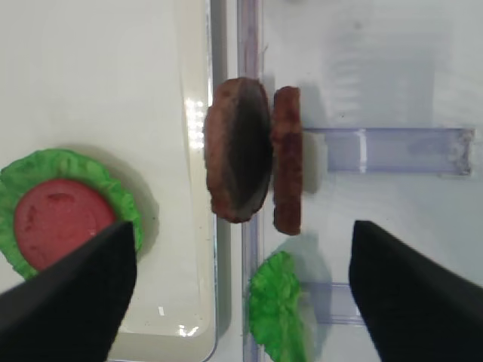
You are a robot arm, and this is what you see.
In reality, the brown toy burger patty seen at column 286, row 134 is 0.5 inches wide.
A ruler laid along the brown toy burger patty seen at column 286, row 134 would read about 3.3 inches.
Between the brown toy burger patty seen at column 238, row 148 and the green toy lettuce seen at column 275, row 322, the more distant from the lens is the green toy lettuce.
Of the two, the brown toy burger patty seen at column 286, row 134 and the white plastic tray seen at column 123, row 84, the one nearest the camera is the brown toy burger patty.
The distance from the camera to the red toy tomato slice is 10.8 inches.
